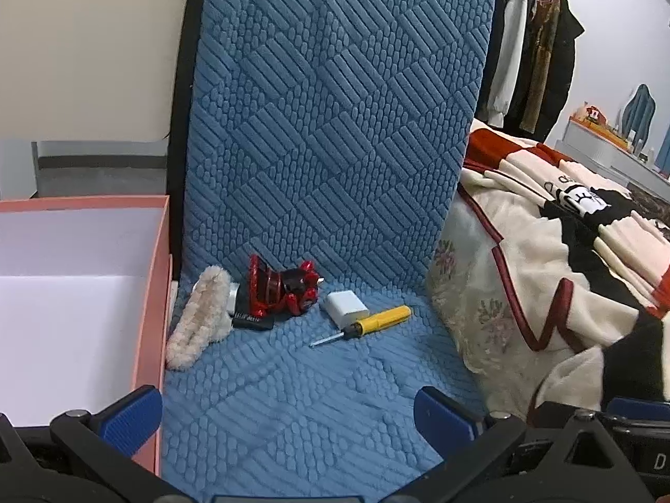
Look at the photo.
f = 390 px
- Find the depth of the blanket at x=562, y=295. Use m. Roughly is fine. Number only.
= 0.30
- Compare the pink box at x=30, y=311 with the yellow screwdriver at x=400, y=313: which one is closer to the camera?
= pink box
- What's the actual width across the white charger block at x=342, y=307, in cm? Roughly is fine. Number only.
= 4
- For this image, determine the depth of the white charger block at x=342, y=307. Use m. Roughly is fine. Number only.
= 0.47
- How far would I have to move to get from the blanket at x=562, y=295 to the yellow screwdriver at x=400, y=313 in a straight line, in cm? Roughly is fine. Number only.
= 23
